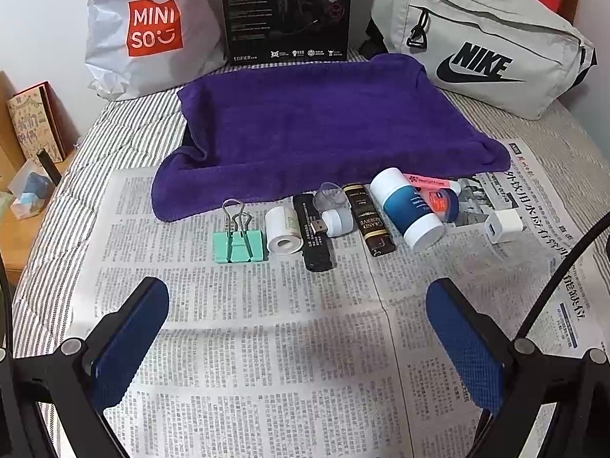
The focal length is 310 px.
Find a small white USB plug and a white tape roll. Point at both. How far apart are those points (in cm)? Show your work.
Small white USB plug: at (333, 222), depth ~ 25.8 cm
White tape roll: at (283, 232), depth ~ 24.6 cm
Gap in the image plane ~ 4.2 cm
Depth gap = 25.8 - 24.6 = 1.2 cm
Distance = sqrt(gap in the image plane**2 + depth gap**2) = sqrt(4.2**2 + 1.2**2) = 4.4 cm
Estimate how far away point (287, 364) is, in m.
0.189
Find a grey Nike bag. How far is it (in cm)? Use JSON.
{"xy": [478, 43], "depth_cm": 36.9}
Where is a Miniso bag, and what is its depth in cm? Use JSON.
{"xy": [146, 13], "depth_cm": 34.7}
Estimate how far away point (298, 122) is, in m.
0.379
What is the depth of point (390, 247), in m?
0.253
